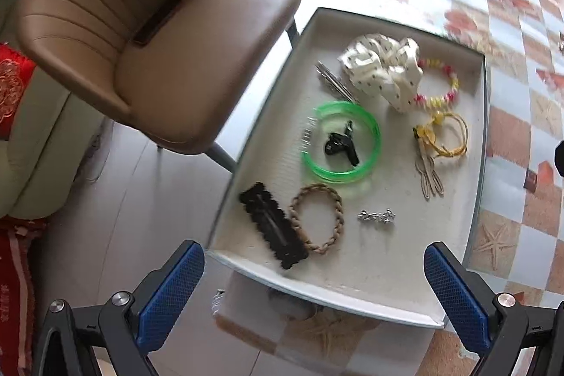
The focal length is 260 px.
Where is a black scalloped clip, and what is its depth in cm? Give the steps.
Pixel: (263, 209)
Opposite edges: (250, 188), (297, 262)
Apparent size = √((297 − 250)² + (262 − 188)²) = 88 px
Physical size ≈ 8.0 cm
Depth = focal length × physical size ÷ apparent size = 260 × 8.0 ÷ 88 = 23.6 cm
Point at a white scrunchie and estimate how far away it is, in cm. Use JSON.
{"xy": [379, 64], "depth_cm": 23.1}
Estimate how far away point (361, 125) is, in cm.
25.2
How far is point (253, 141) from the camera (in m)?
0.237
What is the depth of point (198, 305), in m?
0.746
